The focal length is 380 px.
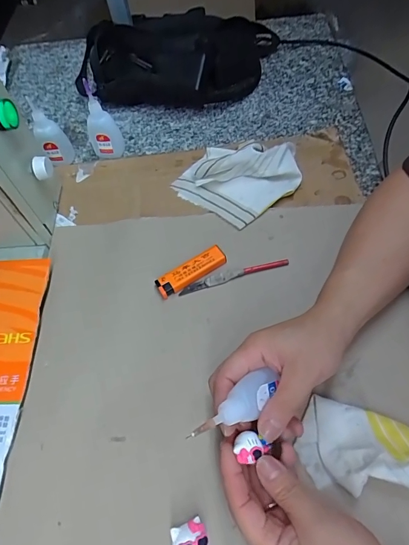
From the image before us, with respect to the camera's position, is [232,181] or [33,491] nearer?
[33,491]

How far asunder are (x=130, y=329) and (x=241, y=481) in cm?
18.8

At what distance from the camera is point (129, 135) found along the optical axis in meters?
0.569

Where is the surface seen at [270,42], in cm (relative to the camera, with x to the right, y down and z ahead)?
(11.2, -39.1, 63.8)

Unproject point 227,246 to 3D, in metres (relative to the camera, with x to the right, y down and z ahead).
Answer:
(0.026, -0.030, 0.430)

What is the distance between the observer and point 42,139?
505 millimetres

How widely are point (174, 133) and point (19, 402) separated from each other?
413 millimetres

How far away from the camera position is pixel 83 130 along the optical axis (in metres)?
0.579

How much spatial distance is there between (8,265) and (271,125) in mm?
400

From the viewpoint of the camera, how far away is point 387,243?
1.137 feet

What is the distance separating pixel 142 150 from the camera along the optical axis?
54.9 cm

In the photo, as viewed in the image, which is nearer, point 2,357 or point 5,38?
point 2,357

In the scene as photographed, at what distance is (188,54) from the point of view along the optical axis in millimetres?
571

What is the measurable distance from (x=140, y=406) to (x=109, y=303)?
0.118 m

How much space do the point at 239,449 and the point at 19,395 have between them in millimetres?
218

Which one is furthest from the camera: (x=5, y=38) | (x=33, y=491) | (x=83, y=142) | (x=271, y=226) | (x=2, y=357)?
(x=5, y=38)

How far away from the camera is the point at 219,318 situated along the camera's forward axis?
39.5cm

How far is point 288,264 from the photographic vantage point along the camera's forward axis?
410 mm

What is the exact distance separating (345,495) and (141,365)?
8.20 inches

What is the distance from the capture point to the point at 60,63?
0.686 metres

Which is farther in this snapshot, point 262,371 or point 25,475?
point 25,475

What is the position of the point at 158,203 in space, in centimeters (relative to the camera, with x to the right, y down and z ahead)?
(-5.8, -8.7, 47.5)

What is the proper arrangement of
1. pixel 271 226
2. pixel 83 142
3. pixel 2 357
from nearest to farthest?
pixel 2 357
pixel 271 226
pixel 83 142
